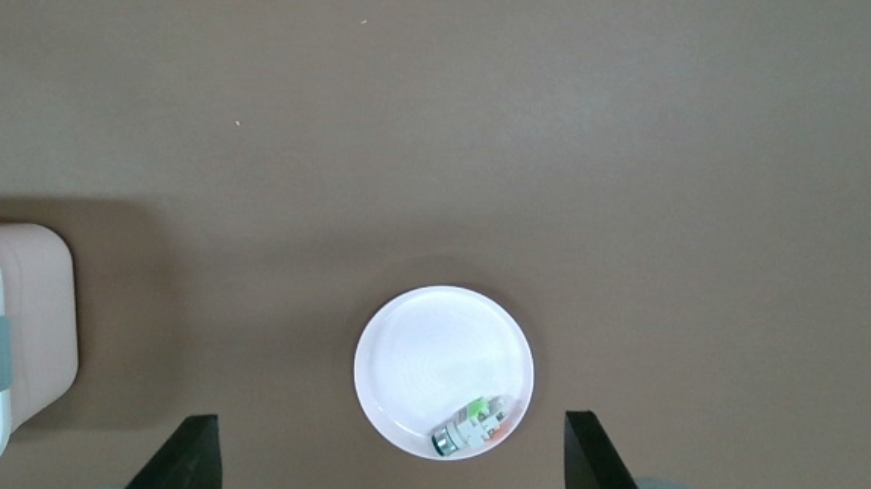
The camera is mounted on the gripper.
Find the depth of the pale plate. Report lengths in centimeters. ~61.3 cm
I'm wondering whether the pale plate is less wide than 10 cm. no
